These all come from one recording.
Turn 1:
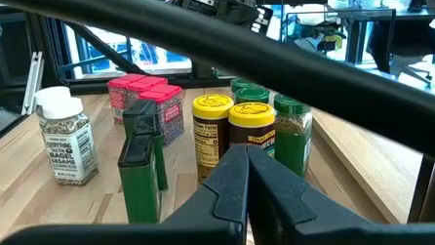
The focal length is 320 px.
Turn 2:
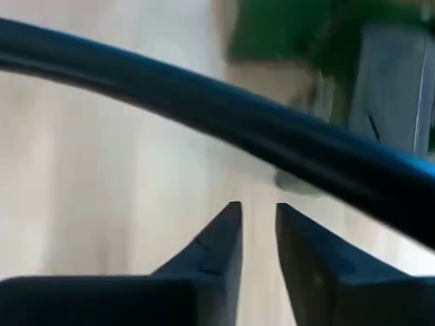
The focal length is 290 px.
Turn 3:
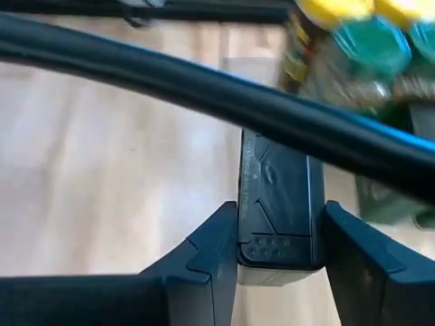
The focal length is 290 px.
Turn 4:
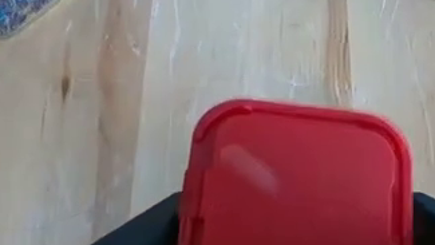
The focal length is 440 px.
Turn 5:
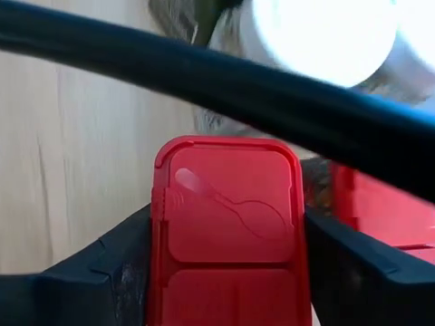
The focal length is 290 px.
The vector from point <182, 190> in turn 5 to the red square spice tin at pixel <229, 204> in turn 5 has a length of 1.4 centimetres.
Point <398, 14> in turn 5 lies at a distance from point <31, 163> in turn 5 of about 22.2 centimetres.
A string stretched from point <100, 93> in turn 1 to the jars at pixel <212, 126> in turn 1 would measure 48.9 centimetres.
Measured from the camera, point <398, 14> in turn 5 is 9.8 centimetres away.
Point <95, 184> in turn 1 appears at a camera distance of 41.3 centimetres.
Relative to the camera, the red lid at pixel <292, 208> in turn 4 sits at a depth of 8.2 centimetres.
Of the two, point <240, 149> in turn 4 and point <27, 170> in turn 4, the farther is point <27, 170> in turn 4.
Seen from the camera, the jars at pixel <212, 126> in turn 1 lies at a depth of 35.3 centimetres.
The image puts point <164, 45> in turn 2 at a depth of 17.9 centimetres.
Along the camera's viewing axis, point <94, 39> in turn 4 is 19.0 centimetres out.
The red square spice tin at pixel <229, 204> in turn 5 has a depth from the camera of 8.5 centimetres.
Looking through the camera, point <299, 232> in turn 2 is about 7.8 centimetres away.
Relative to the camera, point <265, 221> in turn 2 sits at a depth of 16.9 centimetres.
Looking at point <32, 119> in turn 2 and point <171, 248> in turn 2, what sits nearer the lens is point <171, 248> in turn 2.
